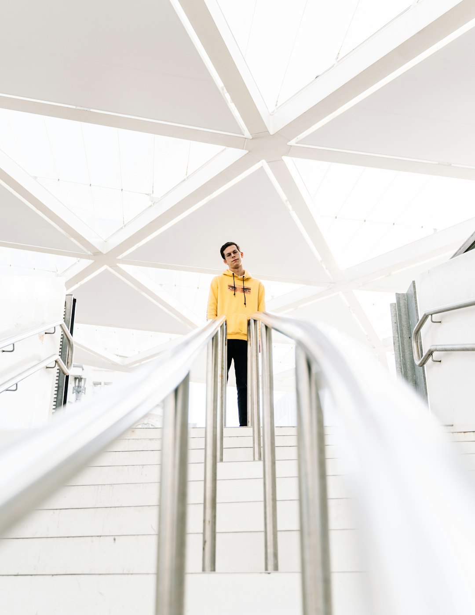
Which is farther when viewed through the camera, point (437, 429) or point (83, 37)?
point (83, 37)

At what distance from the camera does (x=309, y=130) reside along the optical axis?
894cm

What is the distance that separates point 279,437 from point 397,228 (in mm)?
9933

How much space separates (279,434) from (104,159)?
8363 millimetres

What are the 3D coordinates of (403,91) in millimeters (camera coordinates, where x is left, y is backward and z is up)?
(-2409, -7719, 3139)

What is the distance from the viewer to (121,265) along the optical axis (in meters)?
14.7

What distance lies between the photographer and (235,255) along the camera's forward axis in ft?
17.5

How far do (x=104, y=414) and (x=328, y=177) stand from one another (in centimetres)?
1094

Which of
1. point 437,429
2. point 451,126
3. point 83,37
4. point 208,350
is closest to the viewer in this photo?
point 437,429

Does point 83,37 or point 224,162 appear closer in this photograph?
point 83,37

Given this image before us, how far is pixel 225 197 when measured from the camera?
1097 centimetres

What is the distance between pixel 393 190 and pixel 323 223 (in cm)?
169

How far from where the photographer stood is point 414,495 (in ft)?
1.51

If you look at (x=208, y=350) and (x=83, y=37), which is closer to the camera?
(x=208, y=350)

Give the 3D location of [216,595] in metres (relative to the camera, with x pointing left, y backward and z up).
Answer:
(0.08, -2.06, -1.12)

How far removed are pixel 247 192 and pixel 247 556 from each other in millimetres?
8967

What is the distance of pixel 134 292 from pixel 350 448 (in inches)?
645

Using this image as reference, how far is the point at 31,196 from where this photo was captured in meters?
11.0

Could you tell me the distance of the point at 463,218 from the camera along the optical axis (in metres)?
12.1

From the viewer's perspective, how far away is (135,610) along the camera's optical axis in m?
2.09

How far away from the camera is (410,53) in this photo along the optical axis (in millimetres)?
7078

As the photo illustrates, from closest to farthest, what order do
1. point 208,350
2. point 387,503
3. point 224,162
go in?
point 387,503 → point 208,350 → point 224,162

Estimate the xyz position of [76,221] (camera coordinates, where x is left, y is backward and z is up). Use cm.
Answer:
(380, -1250, 202)
